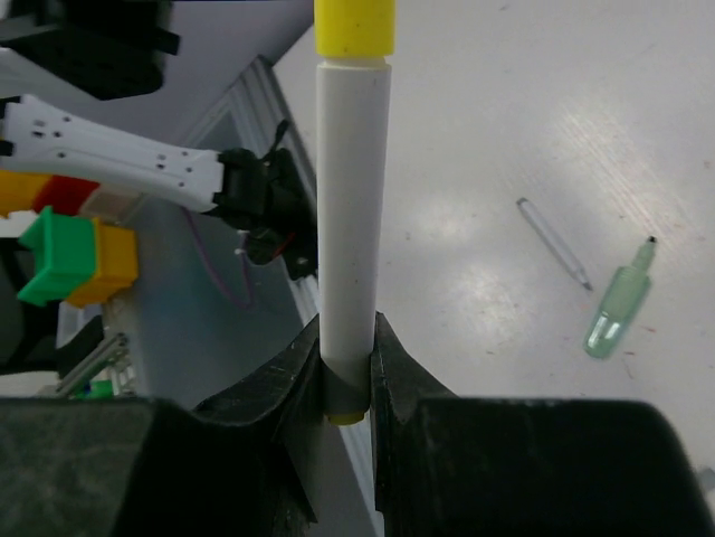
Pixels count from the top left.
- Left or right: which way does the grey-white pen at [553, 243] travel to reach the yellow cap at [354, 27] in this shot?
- Left.
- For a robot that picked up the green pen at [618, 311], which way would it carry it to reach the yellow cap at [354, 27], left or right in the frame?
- Left.
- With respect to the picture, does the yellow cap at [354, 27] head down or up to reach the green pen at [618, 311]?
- Down.
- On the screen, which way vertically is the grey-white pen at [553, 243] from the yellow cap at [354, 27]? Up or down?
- Down.
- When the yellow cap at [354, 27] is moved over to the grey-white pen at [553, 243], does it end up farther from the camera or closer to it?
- Farther.
